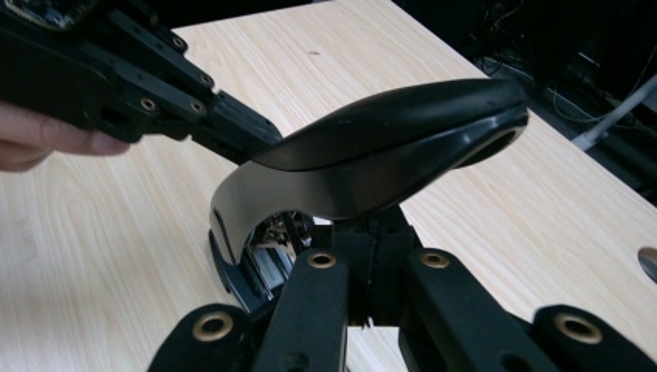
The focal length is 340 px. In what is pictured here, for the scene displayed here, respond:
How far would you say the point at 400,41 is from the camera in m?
0.504

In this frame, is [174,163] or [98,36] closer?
[98,36]

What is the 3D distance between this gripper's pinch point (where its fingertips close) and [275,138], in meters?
0.079

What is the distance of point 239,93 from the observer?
379mm

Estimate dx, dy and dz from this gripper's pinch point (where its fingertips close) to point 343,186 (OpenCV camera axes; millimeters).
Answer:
(-5, -6, -33)

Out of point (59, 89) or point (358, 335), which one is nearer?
point (59, 89)

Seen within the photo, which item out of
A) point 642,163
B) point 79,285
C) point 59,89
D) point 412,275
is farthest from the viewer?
point 642,163

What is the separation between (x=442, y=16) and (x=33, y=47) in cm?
150.1

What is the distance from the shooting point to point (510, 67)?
67.26 inches

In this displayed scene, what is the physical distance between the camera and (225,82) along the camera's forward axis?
1.262 feet

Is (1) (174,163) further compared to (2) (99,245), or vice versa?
(1) (174,163)

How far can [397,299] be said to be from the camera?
81 millimetres

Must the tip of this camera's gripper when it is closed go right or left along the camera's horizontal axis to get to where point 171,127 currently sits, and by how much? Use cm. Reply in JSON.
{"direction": "left", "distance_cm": 7.6}

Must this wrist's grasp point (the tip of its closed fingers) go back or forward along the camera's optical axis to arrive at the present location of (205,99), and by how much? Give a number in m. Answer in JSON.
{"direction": "forward", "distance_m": 0.055}

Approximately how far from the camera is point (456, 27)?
1.419m

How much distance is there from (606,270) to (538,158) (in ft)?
0.460

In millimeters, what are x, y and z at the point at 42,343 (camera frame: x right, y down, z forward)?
(-183, 101, 215)

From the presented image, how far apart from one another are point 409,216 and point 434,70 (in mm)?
253

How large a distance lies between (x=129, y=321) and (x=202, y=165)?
0.466ft

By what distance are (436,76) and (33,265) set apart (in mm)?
475

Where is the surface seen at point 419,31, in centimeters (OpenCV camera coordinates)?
(14.4, -24.2, 52.9)

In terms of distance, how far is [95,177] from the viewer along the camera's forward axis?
287 millimetres

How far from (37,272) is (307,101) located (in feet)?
0.941

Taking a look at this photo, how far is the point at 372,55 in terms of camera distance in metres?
0.468

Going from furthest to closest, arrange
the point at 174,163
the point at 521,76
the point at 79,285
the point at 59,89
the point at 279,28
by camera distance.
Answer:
the point at 521,76, the point at 279,28, the point at 174,163, the point at 79,285, the point at 59,89

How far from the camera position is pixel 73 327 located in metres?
0.223

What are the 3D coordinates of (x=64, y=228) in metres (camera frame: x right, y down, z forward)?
(-0.204, 0.033, 0.259)
